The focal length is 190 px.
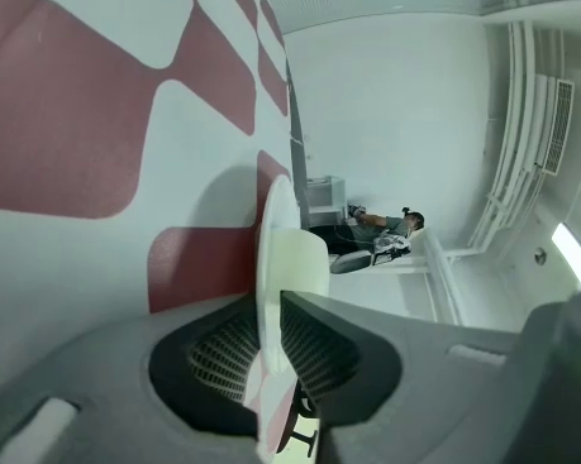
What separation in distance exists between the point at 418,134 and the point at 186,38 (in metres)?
2.448

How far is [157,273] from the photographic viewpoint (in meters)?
0.064

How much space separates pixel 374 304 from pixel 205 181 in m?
3.015

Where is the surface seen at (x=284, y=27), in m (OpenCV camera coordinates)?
(-0.020, -1.598, 0.986)

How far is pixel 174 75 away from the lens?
60mm

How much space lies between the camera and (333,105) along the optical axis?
1714 millimetres

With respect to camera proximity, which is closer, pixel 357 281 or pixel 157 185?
pixel 157 185

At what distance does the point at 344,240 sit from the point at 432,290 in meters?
1.760

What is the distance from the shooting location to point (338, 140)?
199.1 cm

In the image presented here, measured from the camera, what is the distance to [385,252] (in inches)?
70.61

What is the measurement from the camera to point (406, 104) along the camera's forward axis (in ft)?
5.086

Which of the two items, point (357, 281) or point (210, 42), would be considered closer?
point (210, 42)

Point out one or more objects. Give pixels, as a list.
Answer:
- cloth (28, 130)

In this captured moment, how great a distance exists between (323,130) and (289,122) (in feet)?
6.608

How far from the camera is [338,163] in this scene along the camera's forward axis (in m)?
2.199

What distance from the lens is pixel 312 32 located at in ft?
3.905

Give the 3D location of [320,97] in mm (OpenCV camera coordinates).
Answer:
(340, -1385, 1679)

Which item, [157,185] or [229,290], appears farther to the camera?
[229,290]
